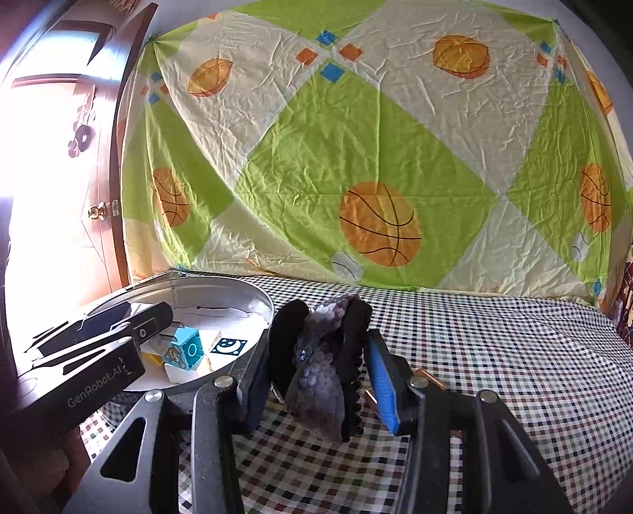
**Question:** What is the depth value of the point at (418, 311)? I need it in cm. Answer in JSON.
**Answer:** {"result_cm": 38.7}

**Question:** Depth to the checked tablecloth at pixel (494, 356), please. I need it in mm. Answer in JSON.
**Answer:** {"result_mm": 247}

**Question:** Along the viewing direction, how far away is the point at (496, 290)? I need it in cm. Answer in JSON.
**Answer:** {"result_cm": 41.3}

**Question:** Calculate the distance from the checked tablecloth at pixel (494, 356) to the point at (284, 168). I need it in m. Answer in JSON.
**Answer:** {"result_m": 0.475}

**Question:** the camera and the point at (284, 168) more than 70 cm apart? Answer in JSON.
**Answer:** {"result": false}

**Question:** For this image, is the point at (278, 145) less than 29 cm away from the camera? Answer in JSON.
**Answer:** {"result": false}

